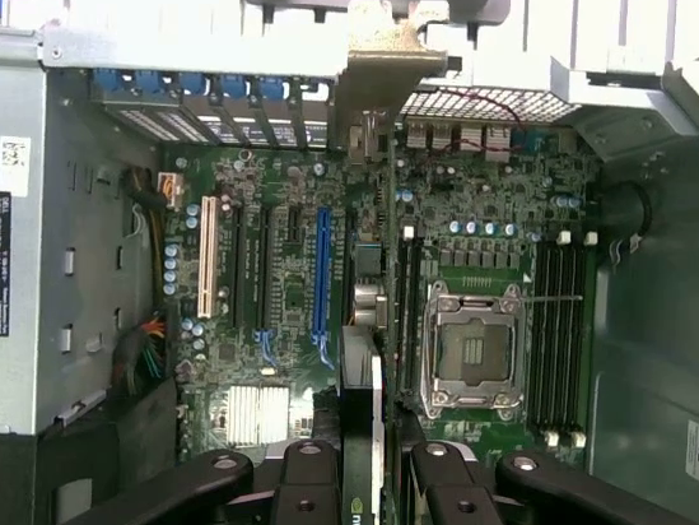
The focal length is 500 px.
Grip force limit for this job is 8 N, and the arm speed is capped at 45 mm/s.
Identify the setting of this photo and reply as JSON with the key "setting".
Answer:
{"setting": "inside an open desktop computer case"}
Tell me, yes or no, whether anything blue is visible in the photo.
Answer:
Yes, there is.
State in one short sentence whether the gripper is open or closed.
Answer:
The gripper is closed on a thin upright card.
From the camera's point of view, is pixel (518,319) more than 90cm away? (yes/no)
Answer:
no
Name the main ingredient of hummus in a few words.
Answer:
Chickpeas
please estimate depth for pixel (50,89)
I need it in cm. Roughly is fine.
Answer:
22cm
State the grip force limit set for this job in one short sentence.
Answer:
The grip force limit is 8 N.
